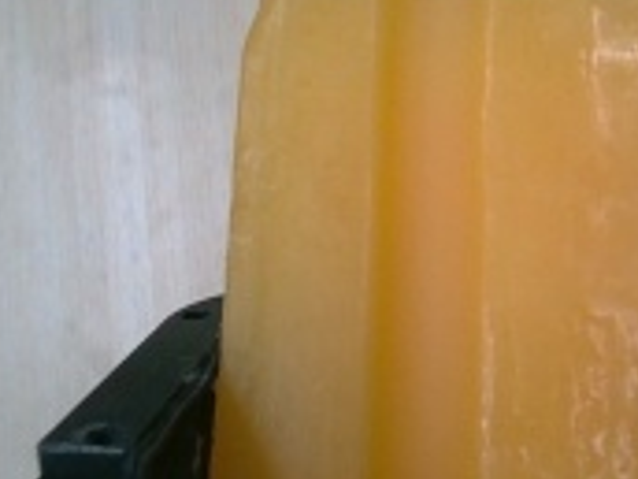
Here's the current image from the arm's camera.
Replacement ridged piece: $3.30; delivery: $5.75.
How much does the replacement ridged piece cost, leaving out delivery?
The replacement ridged piece costs $3.30.
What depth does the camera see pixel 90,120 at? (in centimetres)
23.0
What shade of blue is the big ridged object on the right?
It's yellow-orange, not blue.
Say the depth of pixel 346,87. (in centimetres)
8.1
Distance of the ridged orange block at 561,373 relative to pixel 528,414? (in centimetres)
0.5
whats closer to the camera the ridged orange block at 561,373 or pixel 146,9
ridged orange block at 561,373
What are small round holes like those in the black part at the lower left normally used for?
Holes like those are normally used for screws or bolts.
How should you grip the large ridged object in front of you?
Firmly but gently, as it looks slick.
